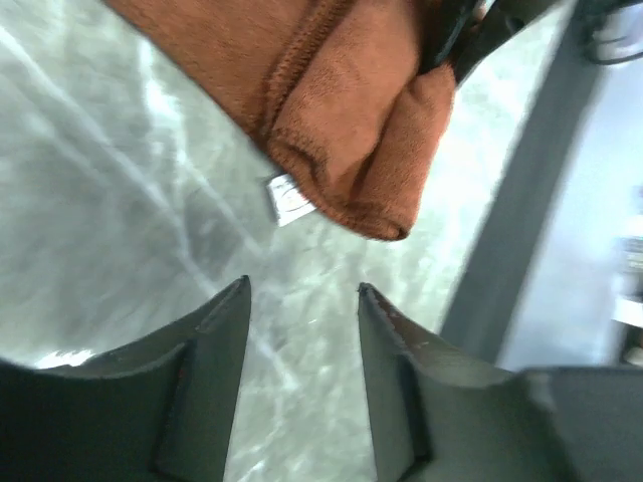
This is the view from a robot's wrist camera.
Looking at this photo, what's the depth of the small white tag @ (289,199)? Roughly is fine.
Estimated at 21 centimeters.
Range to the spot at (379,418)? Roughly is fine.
Depth: 10 centimeters.
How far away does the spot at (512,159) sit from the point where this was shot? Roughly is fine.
36 centimeters.
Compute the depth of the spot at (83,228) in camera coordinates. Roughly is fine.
15 centimeters from the camera.
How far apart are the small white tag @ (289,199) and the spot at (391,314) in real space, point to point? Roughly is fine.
My estimate is 11 centimeters.
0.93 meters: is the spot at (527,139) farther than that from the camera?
No.
